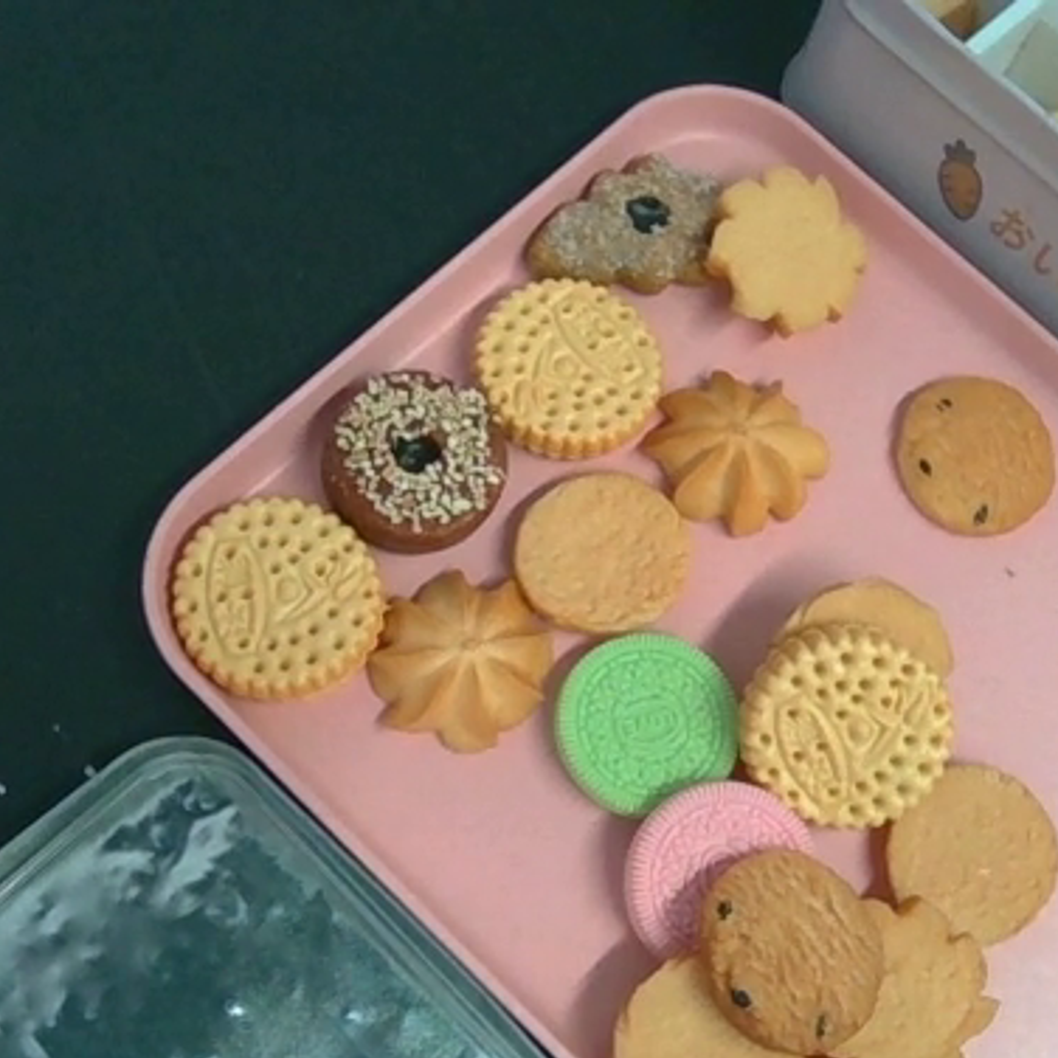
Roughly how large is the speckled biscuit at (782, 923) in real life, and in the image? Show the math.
True size ≈ 4.2 cm
Edges: (759, 854), (824, 1049)
Size in pixels = √((824 - 759)² + (1049 - 854)²) = 206 px
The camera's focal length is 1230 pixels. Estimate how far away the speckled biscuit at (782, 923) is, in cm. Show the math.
Distance = focal length · true size / size in pixels = 1230 · 4.2 / 206 = 25.1 cm
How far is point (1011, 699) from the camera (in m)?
0.302
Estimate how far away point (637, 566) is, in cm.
29.5
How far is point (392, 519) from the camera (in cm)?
28.3
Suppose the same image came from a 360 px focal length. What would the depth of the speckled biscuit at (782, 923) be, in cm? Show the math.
Distance = focal length · true size / size in pixels = 360 · 4.2 / 206 = 7.3 cm
